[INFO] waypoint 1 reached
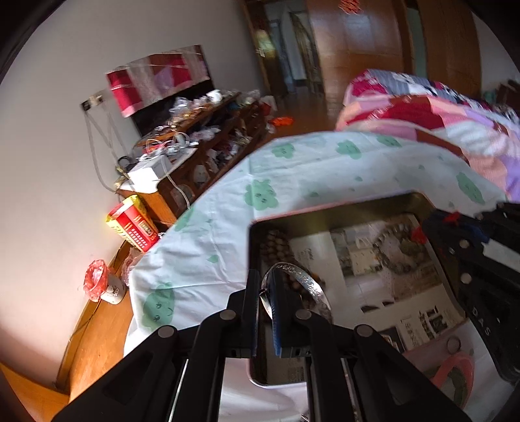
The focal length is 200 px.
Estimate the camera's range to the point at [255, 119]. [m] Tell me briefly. 1.72 m from the camera.
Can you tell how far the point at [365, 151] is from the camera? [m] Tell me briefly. About 0.31 m.
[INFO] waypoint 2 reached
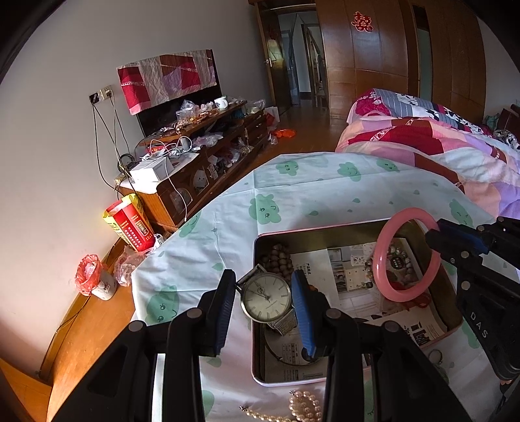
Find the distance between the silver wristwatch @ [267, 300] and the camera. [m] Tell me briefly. Somewhere near 0.11 m.
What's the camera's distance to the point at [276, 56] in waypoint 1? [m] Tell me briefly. Approximately 2.67 m.
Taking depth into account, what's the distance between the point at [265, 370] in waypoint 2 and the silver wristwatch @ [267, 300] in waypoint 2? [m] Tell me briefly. 0.10 m
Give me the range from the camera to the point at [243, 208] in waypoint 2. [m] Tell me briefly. Approximately 0.32 m.
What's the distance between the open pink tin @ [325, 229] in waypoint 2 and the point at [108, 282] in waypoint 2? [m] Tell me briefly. roughly 1.24 m
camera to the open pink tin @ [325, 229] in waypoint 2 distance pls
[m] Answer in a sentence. The depth is 0.21 m.
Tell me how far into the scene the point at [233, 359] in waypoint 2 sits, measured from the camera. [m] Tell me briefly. Close to 0.16 m.
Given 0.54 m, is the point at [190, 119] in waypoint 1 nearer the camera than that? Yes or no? No.
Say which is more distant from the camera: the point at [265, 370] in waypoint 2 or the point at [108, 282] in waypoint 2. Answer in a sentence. The point at [108, 282] in waypoint 2 is further away.
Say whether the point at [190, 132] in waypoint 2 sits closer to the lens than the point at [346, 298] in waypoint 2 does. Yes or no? No.
